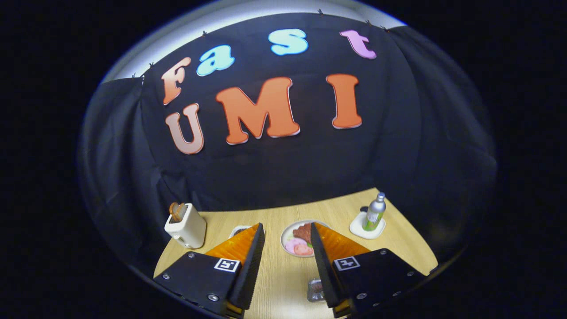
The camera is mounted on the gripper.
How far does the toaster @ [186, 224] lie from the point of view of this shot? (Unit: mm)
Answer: 445 mm
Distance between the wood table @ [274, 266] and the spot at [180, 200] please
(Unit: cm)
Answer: 95.6 cm
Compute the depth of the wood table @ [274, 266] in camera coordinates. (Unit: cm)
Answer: 39.1 cm
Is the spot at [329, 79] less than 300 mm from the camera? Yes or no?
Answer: no
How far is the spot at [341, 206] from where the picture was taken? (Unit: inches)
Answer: 26.0 in
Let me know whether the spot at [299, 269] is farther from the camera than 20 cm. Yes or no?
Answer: yes
